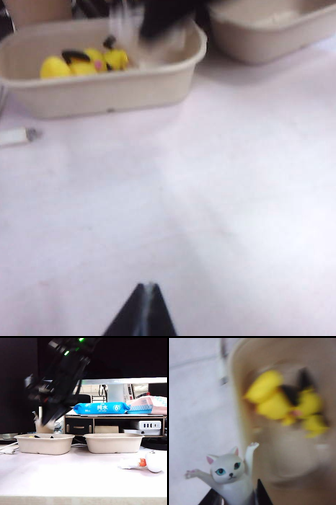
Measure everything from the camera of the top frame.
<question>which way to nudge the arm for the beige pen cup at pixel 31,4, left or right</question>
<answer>left</answer>
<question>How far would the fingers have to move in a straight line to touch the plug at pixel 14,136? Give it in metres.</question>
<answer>around 0.227 m</answer>
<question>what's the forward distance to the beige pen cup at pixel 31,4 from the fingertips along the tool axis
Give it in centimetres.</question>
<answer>around 28.5 cm</answer>
